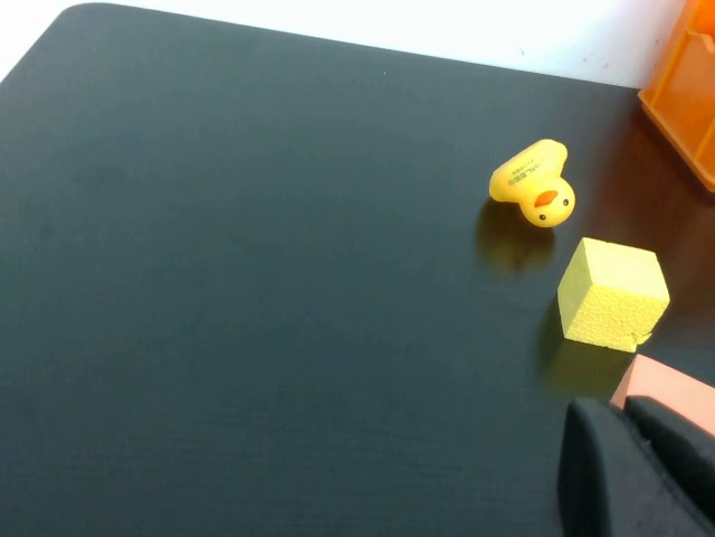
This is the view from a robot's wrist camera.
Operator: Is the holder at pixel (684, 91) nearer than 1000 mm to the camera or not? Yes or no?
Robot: yes
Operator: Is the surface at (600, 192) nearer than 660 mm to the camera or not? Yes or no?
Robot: yes
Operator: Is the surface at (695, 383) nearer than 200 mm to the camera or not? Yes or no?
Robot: no
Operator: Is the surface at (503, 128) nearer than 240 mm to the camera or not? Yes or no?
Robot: no
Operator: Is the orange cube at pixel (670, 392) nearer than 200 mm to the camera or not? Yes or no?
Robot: no
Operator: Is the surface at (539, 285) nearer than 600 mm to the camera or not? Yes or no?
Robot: yes
